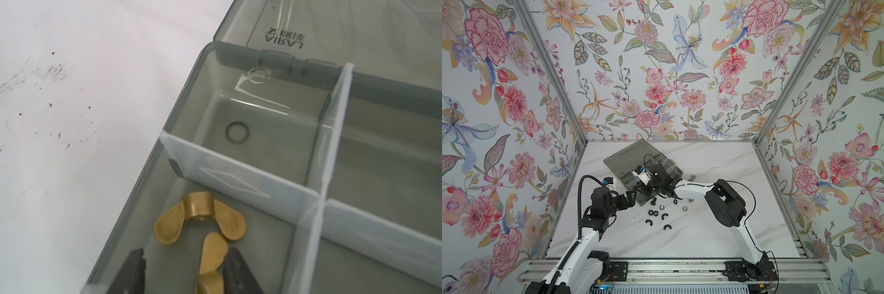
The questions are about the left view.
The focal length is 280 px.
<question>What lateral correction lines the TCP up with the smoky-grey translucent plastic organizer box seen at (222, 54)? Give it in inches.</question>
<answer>Estimate: 1.1 inches right.</answer>
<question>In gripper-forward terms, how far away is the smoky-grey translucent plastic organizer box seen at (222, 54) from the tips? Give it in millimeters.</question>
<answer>About 96 millimeters along the axis.</answer>
